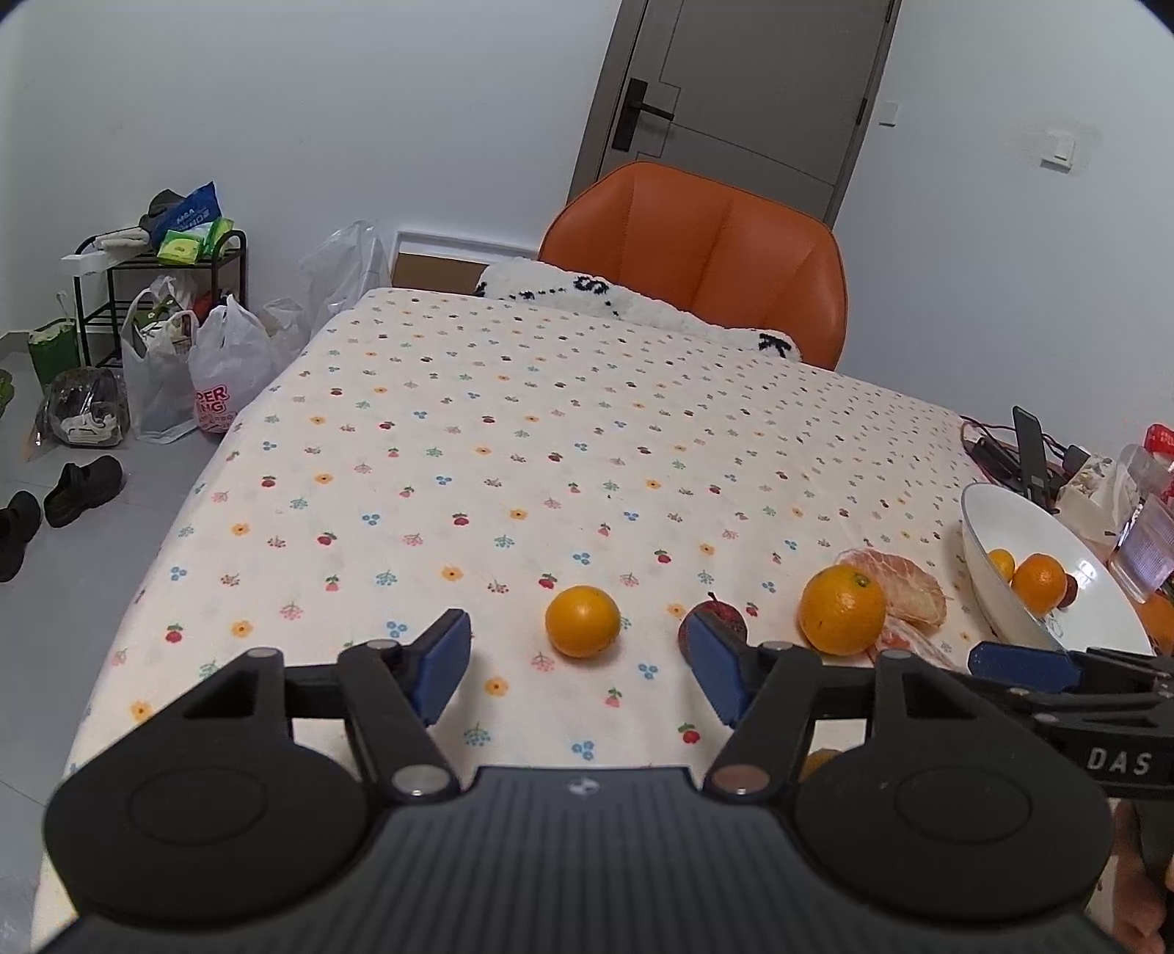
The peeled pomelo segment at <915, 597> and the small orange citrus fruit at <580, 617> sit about 17.3 centimeters from each other.
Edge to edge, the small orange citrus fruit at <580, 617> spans 2.5 centimeters.
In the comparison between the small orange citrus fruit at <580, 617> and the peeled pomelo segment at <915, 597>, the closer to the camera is the small orange citrus fruit.
